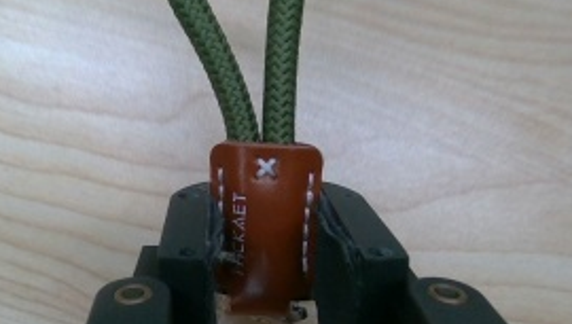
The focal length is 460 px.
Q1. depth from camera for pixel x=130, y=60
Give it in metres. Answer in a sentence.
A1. The camera is 0.147 m from pixel x=130, y=60.

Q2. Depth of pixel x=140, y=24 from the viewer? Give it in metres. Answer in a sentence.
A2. It's about 0.149 m away.

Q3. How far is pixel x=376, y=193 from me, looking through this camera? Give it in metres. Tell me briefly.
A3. Maybe 0.149 m.

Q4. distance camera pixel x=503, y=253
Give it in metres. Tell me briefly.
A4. Approximately 0.151 m.

